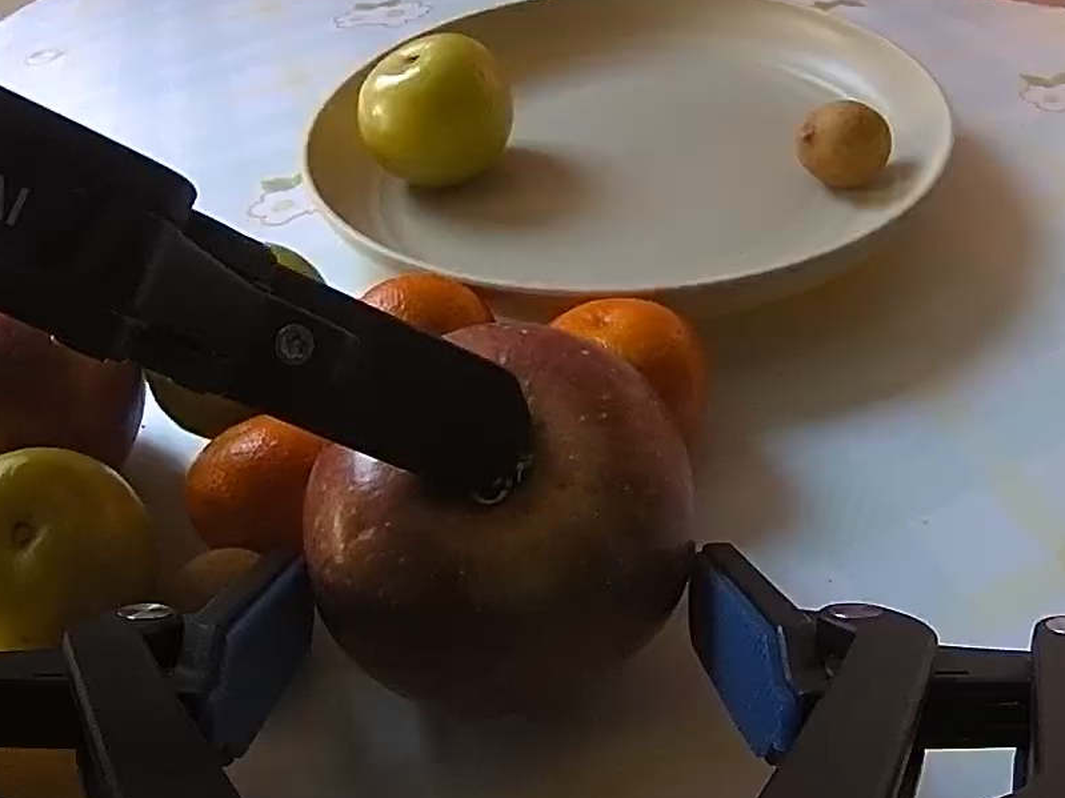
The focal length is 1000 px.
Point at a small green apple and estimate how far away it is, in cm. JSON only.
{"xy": [432, 105], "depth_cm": 28.4}
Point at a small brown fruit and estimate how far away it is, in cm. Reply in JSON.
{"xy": [848, 135], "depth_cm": 26.7}
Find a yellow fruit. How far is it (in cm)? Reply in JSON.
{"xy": [40, 538], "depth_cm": 16.6}
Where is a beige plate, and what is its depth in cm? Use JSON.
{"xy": [648, 172], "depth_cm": 29.9}
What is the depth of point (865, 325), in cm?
23.9
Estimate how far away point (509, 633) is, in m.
0.120
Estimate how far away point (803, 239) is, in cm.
26.3
